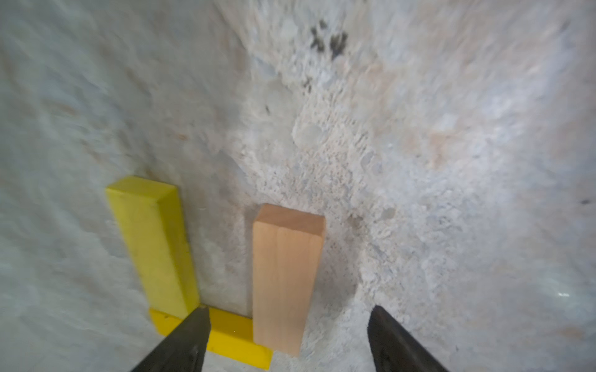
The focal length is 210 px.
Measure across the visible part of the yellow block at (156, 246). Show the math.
Real span ≈ 3.1 cm
Opposite edges: (131, 257), (185, 235)
Span in pixels = √((185 - 131)² + (257 - 235)²) = 58 px
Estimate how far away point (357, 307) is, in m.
0.108
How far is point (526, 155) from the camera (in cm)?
6.3
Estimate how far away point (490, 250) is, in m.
0.079
